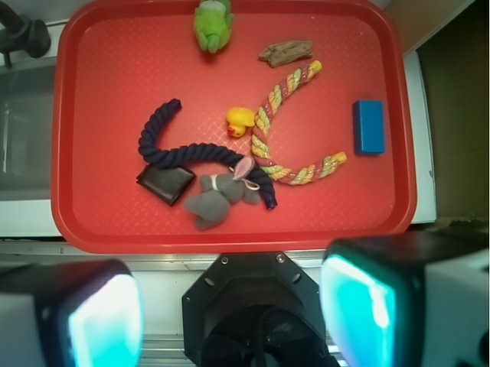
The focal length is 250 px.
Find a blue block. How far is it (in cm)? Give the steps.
Pixel: (367, 126)
Opposite edges: (355, 128), (385, 127)
Span in pixels = √((385 − 355)² + (128 − 127)²) = 30 px
Physical span ≈ 3.5 cm
Distance = focal length × physical span / span in pixels = 250 × 3.5 / 30 = 29.2 cm
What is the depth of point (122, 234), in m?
0.287
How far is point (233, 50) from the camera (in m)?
0.304
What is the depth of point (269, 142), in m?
0.299
